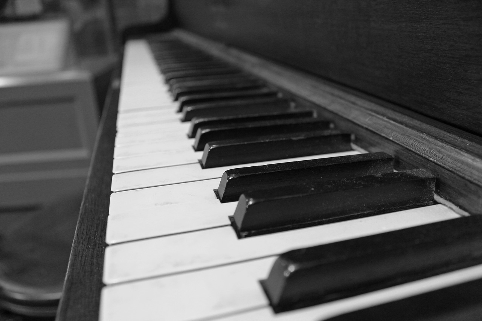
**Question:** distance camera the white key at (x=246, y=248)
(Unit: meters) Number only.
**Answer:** 0.256

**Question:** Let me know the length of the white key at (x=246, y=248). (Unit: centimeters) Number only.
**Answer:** 14.7

